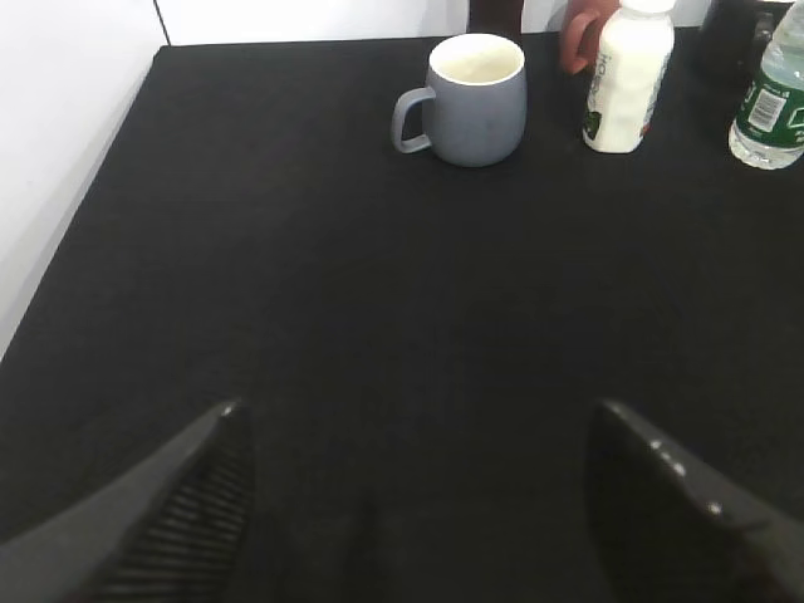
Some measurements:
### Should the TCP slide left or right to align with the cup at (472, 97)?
Right.

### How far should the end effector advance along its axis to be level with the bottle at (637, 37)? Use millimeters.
Approximately 407mm.

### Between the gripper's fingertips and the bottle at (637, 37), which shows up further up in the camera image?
The bottle at (637, 37).

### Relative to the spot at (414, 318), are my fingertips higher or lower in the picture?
Lower.

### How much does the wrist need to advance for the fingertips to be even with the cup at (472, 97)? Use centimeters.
Approximately 39.8cm.

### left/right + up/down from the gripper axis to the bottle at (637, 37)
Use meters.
0.172m right, 0.079m up.

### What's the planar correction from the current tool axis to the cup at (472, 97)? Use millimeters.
49mm right, 36mm up.

